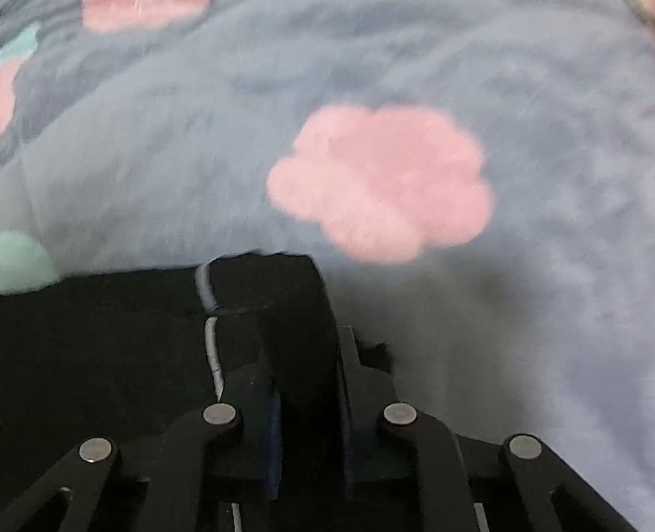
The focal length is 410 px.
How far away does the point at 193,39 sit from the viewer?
36.2 cm

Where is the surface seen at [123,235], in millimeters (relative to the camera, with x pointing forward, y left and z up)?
(277, 151, 21)

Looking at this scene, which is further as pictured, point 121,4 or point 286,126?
point 121,4

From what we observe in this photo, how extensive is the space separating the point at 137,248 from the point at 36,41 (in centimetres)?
44.0

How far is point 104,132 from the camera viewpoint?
1.050 ft

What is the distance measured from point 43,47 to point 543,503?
0.647 m

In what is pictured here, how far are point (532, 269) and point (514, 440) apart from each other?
188 mm

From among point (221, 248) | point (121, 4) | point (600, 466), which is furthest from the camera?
point (121, 4)

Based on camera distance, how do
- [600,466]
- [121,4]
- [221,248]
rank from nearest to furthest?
1. [600,466]
2. [221,248]
3. [121,4]

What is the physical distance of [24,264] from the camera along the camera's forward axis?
10.89 inches

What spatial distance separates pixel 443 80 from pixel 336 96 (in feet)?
0.297

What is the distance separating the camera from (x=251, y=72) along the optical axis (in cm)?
32.9

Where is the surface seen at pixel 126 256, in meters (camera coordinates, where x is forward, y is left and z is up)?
(0.271, 0.145, 0.005)

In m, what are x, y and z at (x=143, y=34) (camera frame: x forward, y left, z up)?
(0.379, 0.210, 0.263)

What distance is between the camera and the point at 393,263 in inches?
9.76

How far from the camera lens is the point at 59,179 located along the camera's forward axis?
0.306 m

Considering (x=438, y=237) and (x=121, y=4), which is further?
(x=121, y=4)

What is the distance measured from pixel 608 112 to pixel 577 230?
130mm

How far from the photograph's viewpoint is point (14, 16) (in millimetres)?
459

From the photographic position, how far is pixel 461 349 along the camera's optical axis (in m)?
0.223

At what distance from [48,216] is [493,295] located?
13.80 inches

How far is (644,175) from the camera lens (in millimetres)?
247
